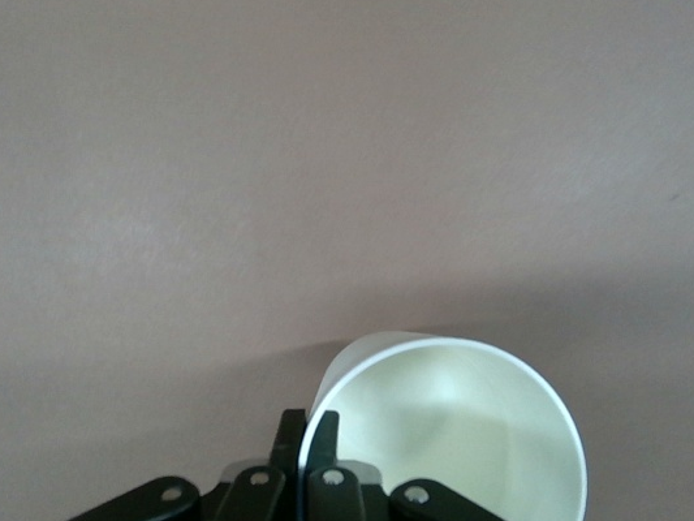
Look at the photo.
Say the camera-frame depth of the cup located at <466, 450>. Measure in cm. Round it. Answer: 20cm
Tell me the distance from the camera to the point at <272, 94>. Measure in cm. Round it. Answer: 24cm
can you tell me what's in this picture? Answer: a black gripper is holding the rim of a white cup above a plain greyish-beige surface.
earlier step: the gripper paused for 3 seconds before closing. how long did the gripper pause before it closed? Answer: 3 seconds
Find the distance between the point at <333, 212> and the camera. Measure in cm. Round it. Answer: 24cm
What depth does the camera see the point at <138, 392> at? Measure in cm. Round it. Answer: 23cm
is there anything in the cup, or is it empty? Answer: looks empty
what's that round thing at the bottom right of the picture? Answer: it's a white cup seen from its open end.
